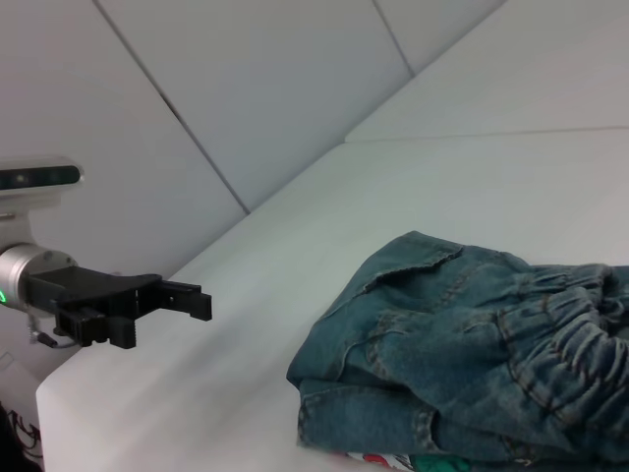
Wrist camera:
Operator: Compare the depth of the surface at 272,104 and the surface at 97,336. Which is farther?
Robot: the surface at 272,104
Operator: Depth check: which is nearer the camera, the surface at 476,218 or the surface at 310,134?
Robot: the surface at 476,218
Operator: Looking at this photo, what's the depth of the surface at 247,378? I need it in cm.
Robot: 55.8 cm
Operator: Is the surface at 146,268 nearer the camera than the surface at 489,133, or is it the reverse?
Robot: the surface at 489,133
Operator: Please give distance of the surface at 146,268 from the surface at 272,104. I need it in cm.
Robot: 33.2 cm
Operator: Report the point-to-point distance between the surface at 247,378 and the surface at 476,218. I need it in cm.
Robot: 26.2 cm
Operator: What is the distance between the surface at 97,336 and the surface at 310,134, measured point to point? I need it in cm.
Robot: 65.9 cm
